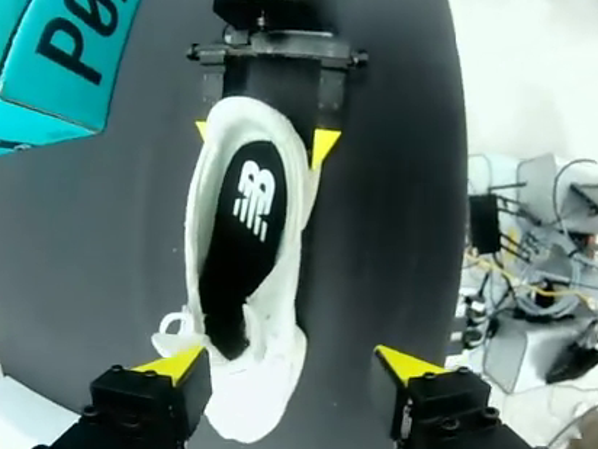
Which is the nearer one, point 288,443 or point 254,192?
point 254,192

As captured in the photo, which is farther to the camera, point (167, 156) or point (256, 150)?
point (167, 156)

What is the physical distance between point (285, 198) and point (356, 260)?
0.299 ft

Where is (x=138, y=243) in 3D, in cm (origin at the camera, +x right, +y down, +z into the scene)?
(-16.7, 1.8, 28.9)

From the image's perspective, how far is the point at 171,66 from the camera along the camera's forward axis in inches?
11.20

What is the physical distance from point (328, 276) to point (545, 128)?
51.60 inches

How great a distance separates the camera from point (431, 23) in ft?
0.883

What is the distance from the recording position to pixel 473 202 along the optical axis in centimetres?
88.0

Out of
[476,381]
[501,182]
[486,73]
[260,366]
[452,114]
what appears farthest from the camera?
[486,73]

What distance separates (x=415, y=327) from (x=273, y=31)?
0.295 m

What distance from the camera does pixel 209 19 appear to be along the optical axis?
0.923 ft

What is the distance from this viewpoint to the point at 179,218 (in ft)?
0.938

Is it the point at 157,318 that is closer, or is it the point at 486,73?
the point at 157,318

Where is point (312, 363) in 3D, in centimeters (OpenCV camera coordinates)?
(1.4, 13.8, 28.1)

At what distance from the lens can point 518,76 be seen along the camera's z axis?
95.1 centimetres

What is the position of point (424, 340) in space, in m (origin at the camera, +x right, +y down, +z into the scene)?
(0.128, 0.116, 0.276)

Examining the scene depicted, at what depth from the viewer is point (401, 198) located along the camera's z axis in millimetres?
275

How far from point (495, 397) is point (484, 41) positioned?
1.548 m

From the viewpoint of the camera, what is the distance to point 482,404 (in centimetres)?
6.9

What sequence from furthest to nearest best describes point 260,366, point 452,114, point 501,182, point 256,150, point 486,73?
1. point 486,73
2. point 501,182
3. point 452,114
4. point 256,150
5. point 260,366

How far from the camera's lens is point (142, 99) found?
0.941 feet

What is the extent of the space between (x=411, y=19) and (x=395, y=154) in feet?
0.550

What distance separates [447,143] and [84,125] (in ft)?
1.234
